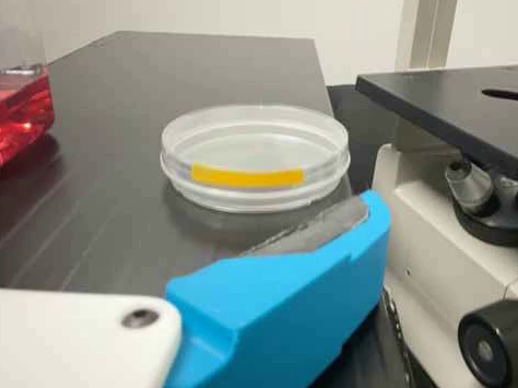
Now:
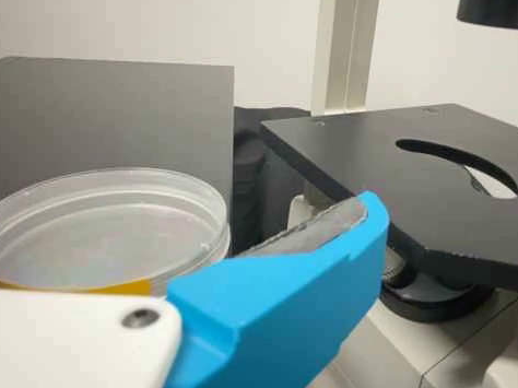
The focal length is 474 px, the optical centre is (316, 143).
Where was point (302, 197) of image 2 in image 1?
[389, 145]
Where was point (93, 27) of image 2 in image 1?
[176, 10]
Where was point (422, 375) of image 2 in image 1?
[506, 286]
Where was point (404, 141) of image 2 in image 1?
[490, 90]
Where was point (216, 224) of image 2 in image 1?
[335, 147]
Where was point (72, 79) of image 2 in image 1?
[179, 48]
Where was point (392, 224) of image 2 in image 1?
[489, 145]
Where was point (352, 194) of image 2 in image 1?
[450, 124]
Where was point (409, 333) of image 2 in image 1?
[493, 255]
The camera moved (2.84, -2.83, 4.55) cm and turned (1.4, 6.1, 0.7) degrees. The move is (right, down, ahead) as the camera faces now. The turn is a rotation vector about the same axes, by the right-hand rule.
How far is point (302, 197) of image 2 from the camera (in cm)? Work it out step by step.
Same point in image 1: (389, 145)
Lens distortion: small
With the camera's turn undone = (389, 145) rotated by (-1.4, -6.1, -0.7) degrees = (338, 156)
Shift in y = 156 - 197 = -41 px
Pixels from centre = 156 - 143 = 13 px
Depth = (focal length * move down - pixels from centre * move ahead) / shift = (474 * (-2.83) - 13 * 4.55) / (-41) = (-1341.42 - 59.15) / (-41) = -1400.57 / (-41) = 34.2 cm
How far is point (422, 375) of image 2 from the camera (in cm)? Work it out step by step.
Same point in image 1: (506, 286)
Lens distortion: small
With the camera's turn undone = (506, 286) rotated by (-1.4, -6.1, -0.7) degrees = (453, 291)
Shift in y = 291 - 375 = -84 px
Pixels from centre = 291 - 143 = 148 px
Depth = (focal length * move down - pixels from centre * move ahead) / shift = (474 * (-2.83) - 148 * 4.55) / (-84) = (-1341.42 - 673.4) / (-84) = -2014.82 / (-84) = 24.0 cm
